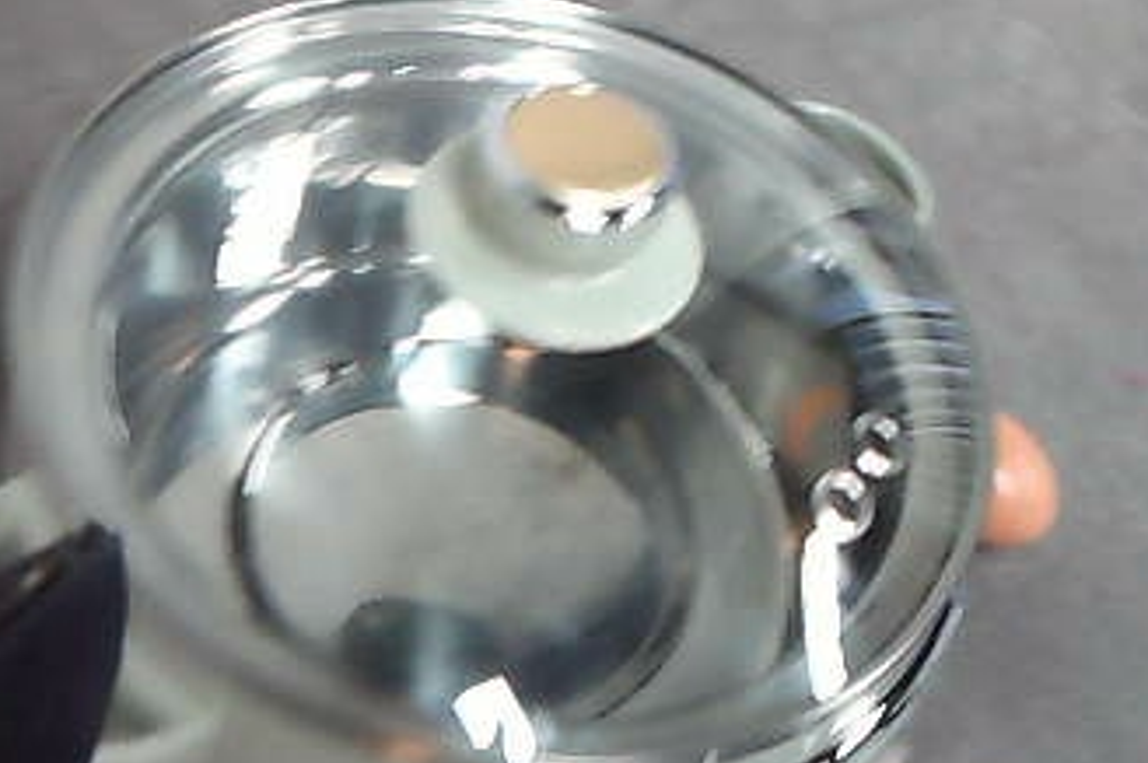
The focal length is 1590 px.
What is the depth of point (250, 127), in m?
0.426
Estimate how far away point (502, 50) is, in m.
0.467
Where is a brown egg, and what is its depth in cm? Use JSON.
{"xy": [1027, 488], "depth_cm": 55.1}
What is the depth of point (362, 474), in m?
0.478
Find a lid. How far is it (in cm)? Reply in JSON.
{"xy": [505, 383], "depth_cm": 51.4}
